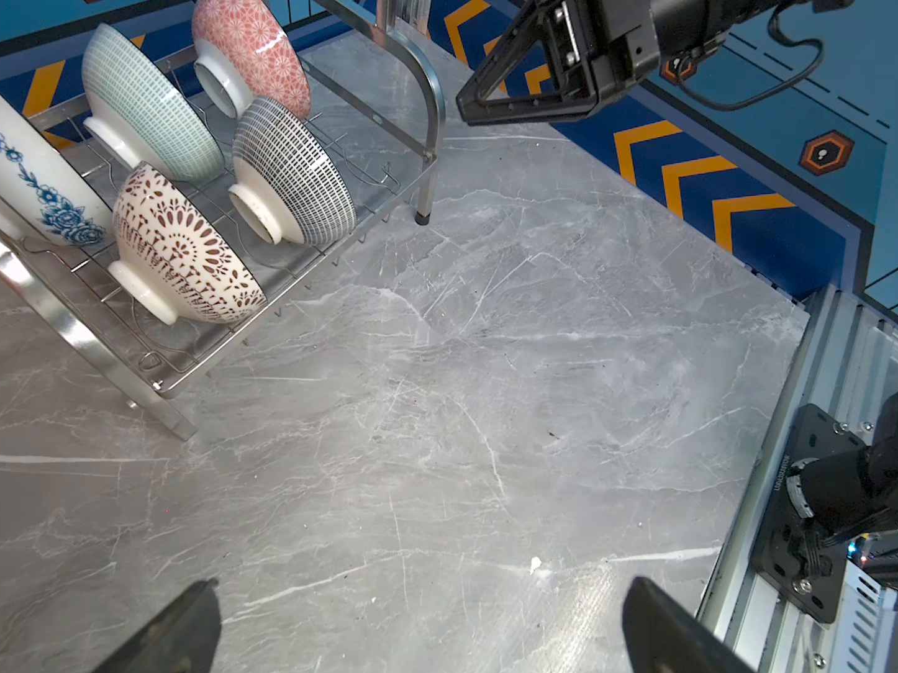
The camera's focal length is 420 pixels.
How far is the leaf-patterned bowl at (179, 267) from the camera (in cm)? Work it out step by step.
Physical size ~ 6.4 cm
Edges: (135, 297), (210, 225)
Apparent size = sqrt((210 - 135)**2 + (297 - 225)**2) = 104 px
Distance from the camera = focal length * physical size / apparent size = 420 * 6.4 / 104 = 25.8 cm
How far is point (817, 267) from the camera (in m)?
0.555
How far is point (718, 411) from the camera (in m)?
0.429
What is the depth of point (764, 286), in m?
0.530
